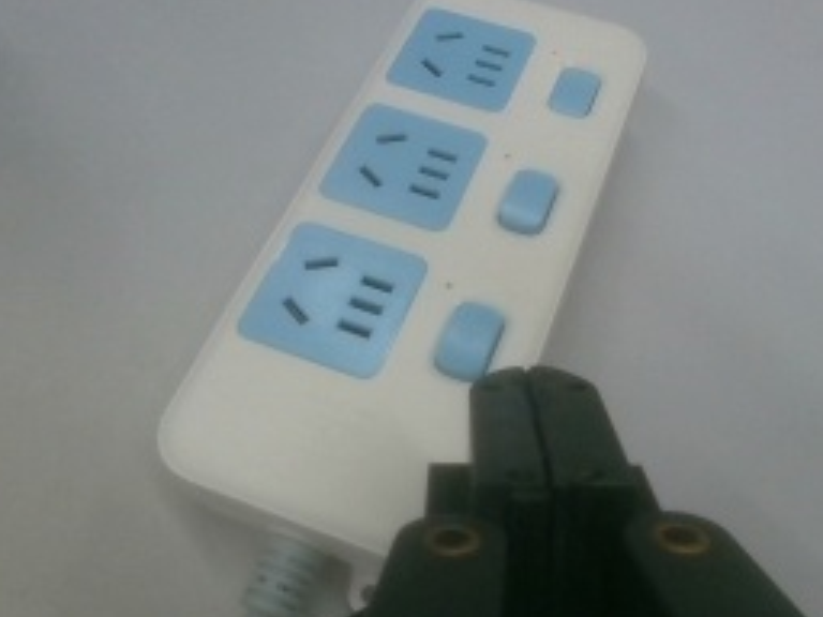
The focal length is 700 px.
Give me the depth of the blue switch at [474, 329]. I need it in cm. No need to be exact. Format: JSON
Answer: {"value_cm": 16}
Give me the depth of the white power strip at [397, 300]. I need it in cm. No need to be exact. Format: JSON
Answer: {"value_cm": 16}
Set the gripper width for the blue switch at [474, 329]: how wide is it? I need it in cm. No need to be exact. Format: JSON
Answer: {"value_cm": 1}
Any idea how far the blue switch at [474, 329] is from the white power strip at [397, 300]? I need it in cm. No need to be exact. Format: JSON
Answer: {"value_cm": 2}
